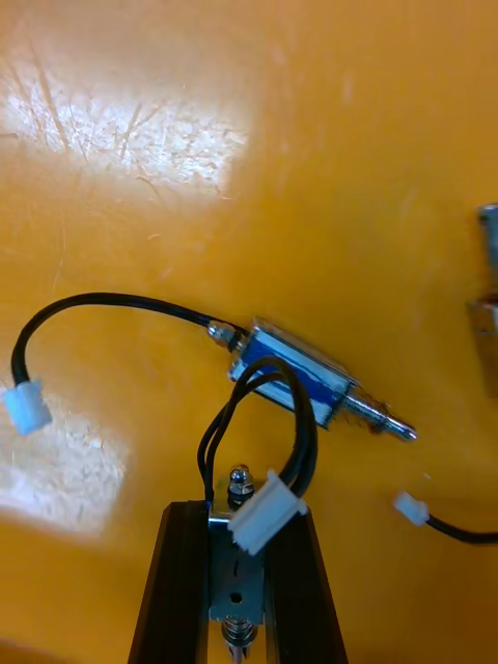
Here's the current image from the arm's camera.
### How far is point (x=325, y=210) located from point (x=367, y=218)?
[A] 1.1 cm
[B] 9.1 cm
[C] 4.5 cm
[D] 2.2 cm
A

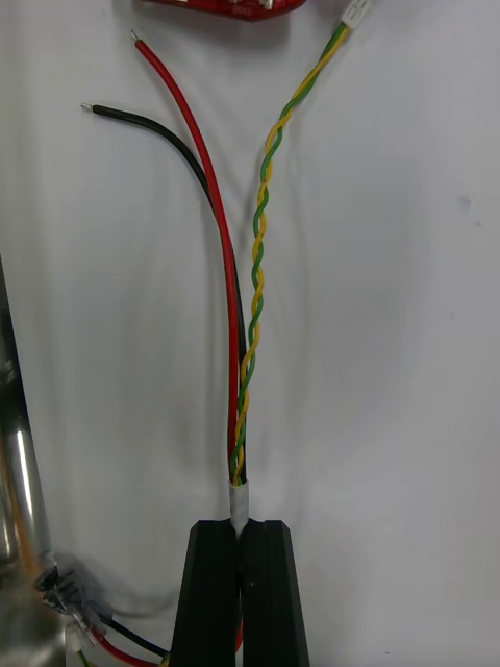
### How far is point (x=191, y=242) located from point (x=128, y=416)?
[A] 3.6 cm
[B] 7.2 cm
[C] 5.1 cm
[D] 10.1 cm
C

